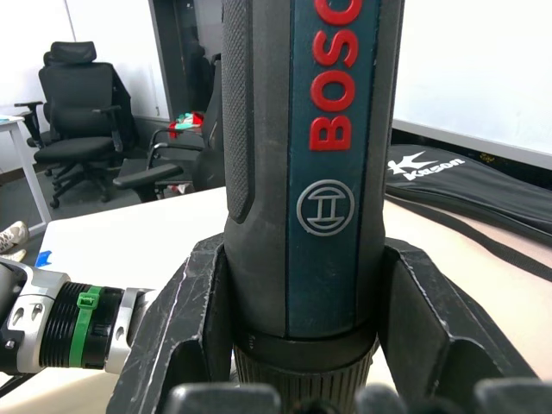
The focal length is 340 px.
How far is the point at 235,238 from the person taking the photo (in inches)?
2.84

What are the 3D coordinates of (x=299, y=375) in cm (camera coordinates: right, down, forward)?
(0.5, 3.9, 7.6)

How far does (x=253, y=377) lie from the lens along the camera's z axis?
7.9 cm

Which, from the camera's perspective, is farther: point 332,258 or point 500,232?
point 500,232

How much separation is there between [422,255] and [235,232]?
4.1 centimetres

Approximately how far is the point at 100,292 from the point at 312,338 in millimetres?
210

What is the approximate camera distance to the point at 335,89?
6.1 cm

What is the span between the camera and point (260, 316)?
0.242 ft

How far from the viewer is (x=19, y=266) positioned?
0.23 metres

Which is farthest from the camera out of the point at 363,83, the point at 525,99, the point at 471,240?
the point at 525,99

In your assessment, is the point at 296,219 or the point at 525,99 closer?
the point at 296,219

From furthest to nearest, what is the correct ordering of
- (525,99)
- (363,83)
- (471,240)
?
(525,99) → (471,240) → (363,83)

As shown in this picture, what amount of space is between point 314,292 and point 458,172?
62.5 cm

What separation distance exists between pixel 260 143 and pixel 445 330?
4.6cm

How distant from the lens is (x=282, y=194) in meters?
0.07

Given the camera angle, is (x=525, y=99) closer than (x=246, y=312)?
No

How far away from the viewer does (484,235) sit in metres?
0.44

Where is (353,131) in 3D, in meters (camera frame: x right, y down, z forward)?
(0.014, -0.013, 0.063)

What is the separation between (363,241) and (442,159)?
692 millimetres

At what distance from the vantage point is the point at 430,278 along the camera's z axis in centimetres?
6.6

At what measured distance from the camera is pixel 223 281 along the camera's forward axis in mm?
73

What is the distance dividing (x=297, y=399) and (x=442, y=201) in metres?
0.52

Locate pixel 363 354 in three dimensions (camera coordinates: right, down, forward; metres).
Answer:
(0.020, 0.036, 0.079)
